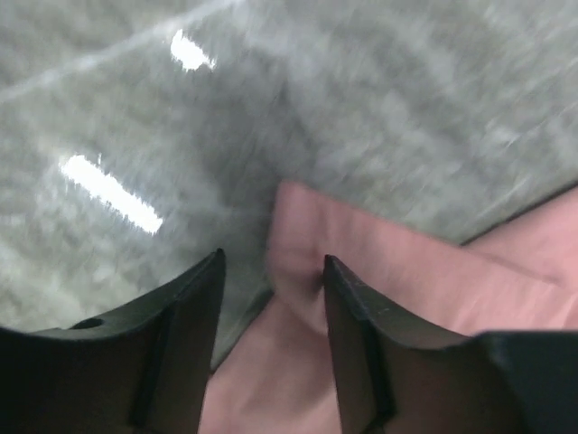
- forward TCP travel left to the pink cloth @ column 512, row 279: 0.009m
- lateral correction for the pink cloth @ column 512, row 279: right
